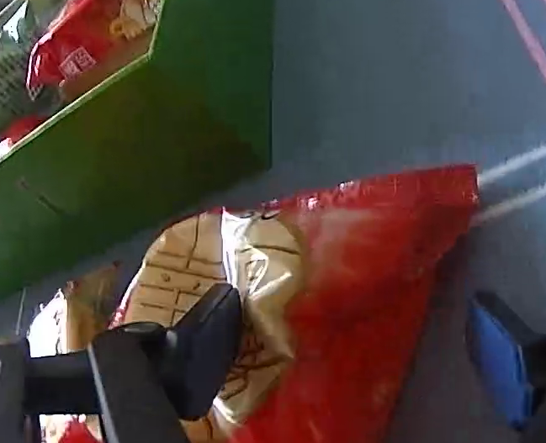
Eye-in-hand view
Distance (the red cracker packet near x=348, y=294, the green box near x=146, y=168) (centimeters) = 13.1
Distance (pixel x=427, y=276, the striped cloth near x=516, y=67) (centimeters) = 9.0
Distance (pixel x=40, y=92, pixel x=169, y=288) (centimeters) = 26.8
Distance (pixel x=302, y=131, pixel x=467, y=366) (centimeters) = 12.3
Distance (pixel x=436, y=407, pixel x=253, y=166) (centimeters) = 12.5
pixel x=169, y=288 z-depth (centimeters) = 15.4
